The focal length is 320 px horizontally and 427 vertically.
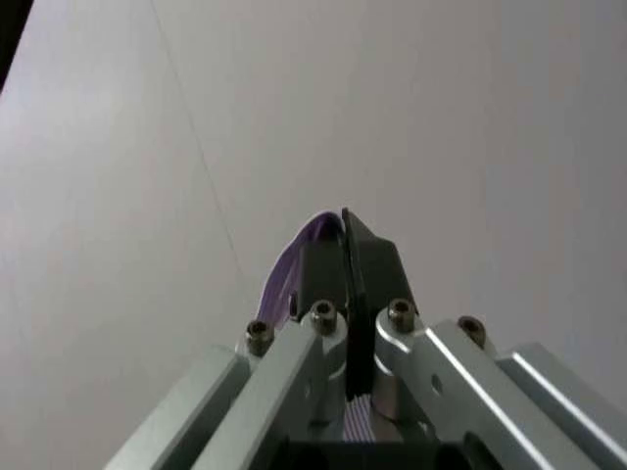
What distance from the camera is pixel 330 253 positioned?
0.122 m

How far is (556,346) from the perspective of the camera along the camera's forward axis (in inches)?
14.89

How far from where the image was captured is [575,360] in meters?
0.372

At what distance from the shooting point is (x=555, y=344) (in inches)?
14.91
